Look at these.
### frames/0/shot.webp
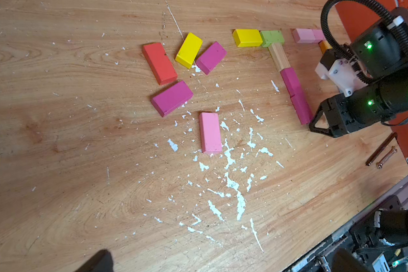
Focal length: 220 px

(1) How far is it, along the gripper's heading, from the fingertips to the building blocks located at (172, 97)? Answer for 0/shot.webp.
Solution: ~260 millimetres
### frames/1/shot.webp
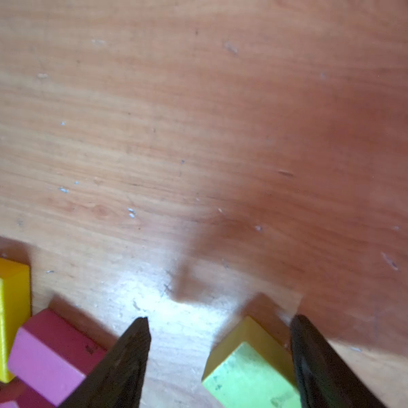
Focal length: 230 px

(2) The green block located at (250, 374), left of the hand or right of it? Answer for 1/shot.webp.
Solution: Right
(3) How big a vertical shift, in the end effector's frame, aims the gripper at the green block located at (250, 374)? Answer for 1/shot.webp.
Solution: 10 millimetres down
